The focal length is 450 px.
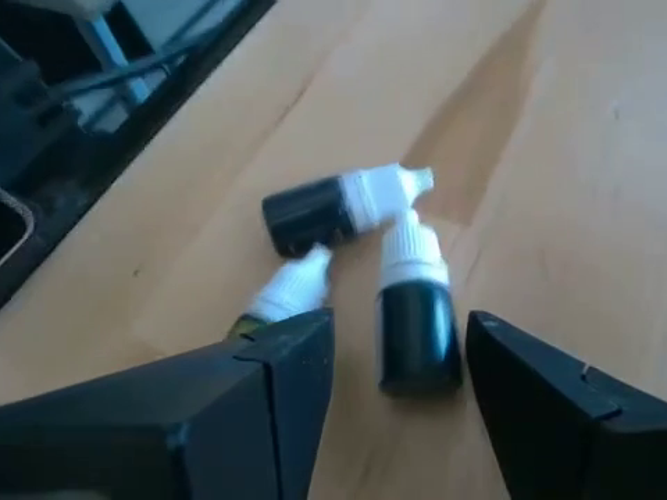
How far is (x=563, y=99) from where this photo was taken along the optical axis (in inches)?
5.64

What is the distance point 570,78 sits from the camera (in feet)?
0.483

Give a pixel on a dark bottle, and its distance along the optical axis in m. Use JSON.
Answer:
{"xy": [324, 213], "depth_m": 0.125}

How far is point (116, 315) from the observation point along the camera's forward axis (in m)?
0.142

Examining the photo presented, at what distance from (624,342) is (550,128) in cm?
7.1

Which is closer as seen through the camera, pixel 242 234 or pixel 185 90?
pixel 242 234

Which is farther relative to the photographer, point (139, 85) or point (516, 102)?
point (139, 85)

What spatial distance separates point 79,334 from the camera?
142 millimetres

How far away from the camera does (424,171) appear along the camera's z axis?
13.3 cm

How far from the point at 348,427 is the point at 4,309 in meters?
0.125

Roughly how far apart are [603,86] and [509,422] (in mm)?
119

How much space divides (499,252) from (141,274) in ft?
0.363

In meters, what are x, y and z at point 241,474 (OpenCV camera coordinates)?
(-0.010, 0.024, 0.049)

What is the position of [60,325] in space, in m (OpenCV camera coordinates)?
(-0.085, 0.024, 0.146)

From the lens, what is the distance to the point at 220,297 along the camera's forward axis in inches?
5.36

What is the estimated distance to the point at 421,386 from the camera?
0.098 m

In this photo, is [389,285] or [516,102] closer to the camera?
[389,285]

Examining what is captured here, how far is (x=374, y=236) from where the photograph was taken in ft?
0.434
